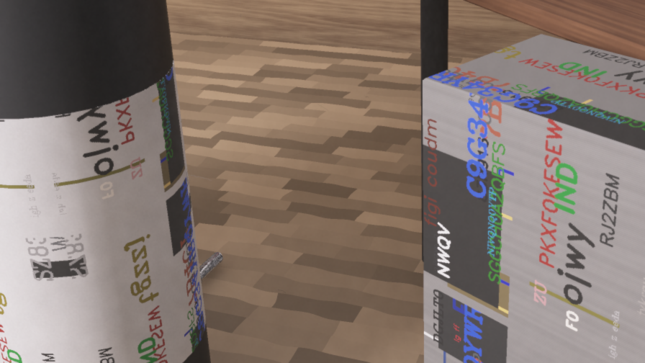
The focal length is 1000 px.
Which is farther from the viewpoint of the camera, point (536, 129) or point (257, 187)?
point (257, 187)

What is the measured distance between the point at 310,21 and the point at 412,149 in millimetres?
266

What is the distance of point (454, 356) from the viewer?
366mm

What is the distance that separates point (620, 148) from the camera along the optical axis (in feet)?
0.910

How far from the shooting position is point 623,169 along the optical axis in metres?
0.279

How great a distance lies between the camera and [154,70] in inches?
13.57

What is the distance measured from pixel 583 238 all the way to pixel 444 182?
0.186ft

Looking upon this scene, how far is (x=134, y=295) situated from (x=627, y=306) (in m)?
0.173

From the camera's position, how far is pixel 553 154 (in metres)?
0.297

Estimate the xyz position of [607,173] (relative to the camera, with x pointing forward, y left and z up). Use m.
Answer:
(0.284, -0.081, 0.002)

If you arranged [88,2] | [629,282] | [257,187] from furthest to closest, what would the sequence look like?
[257,187], [88,2], [629,282]

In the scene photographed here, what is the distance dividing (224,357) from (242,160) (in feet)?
0.702

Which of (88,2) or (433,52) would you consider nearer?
(88,2)

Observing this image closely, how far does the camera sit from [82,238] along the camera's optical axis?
0.346 m

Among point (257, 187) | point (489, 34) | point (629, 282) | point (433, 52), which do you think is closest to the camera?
point (629, 282)

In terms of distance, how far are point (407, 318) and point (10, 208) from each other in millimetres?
213

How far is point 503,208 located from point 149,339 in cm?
14.4

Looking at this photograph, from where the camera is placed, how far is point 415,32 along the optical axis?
847 mm

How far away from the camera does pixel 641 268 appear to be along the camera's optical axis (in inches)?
11.25

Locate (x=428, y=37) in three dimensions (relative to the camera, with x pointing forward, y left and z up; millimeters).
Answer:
(468, -50, 68)

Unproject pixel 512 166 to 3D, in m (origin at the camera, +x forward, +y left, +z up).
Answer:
(0.312, -0.059, 0.005)

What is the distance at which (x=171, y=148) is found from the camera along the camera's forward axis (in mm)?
363

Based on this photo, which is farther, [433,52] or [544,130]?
[433,52]
